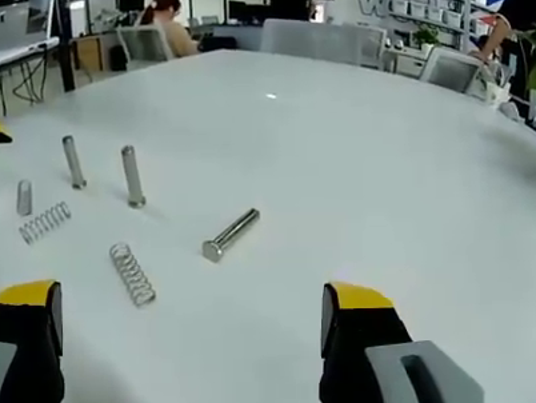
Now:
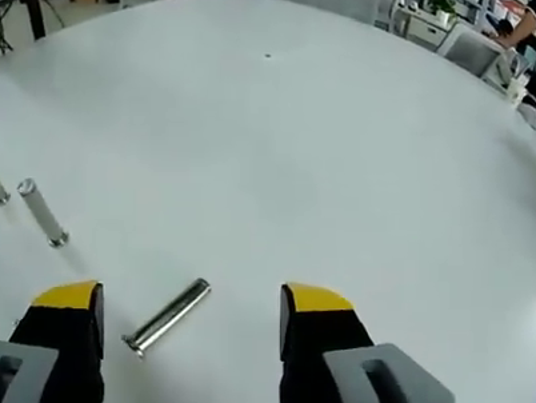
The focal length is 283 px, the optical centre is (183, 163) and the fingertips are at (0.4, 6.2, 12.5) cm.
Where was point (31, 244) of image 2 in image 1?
[112, 209]
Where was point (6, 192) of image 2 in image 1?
[83, 180]
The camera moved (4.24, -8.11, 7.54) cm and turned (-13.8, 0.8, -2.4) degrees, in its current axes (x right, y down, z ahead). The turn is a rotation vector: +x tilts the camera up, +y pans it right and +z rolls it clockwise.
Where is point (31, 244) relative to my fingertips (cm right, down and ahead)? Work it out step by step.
In image 1: (112, 209)
Lens distortion: too large to triangulate
Estimated depth ≈ 18.0 cm
Right of the camera ≈ -11.2 cm
Down from the camera ≈ 5.9 cm
From the fingertips = (right, down, depth) - fingertips = (-11.2, 5.9, 18.0) - (0.4, 6.2, 12.5) = (-11.6, -0.3, 5.5) cm
Between the fingers? no
